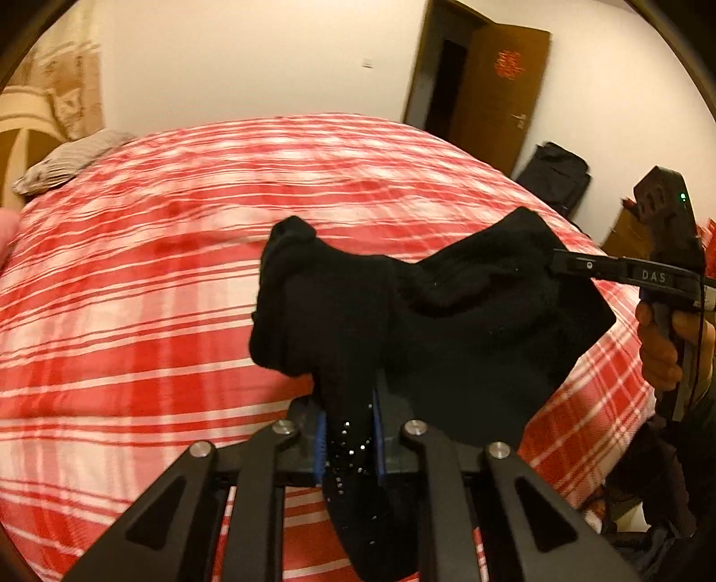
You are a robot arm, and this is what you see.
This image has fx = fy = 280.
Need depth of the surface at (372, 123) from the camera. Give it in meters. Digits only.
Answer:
1.132
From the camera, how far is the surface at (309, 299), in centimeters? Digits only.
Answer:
10.0
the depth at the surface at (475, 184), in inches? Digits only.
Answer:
25.7
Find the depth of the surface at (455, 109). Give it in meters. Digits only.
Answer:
2.361
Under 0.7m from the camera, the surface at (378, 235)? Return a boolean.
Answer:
True
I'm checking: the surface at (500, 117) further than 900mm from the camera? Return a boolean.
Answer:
True
